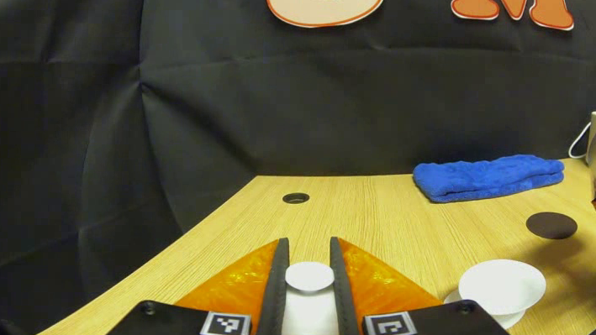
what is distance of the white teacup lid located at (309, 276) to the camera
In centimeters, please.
11.1cm

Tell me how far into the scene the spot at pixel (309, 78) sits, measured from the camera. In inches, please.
23.2in

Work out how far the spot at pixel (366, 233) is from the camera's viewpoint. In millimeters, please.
415mm

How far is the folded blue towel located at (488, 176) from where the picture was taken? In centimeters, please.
48.3cm

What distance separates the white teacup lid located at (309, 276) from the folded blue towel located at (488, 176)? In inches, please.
21.7in

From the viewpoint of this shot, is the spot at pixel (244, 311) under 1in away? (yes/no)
No

